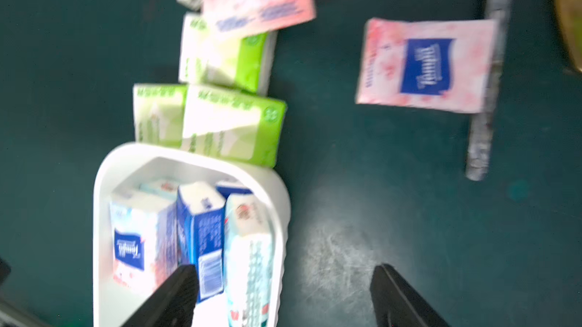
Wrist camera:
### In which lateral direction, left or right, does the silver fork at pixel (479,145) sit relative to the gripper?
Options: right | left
right

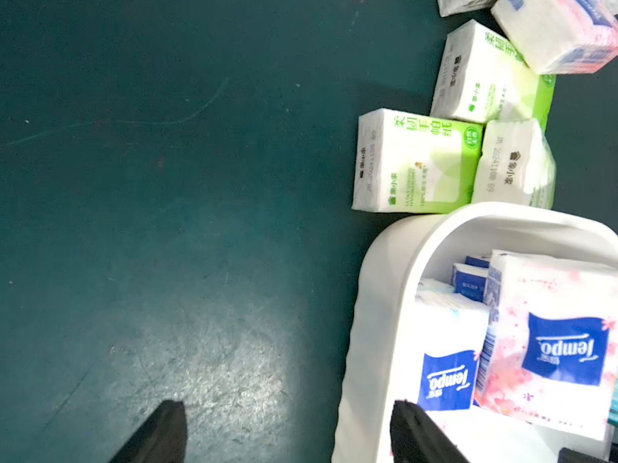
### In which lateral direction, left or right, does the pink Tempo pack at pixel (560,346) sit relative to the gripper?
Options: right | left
right

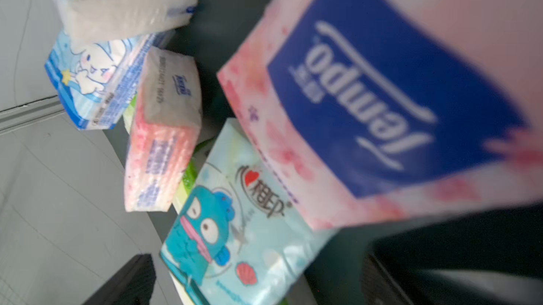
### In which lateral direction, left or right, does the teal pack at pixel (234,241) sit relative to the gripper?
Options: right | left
left

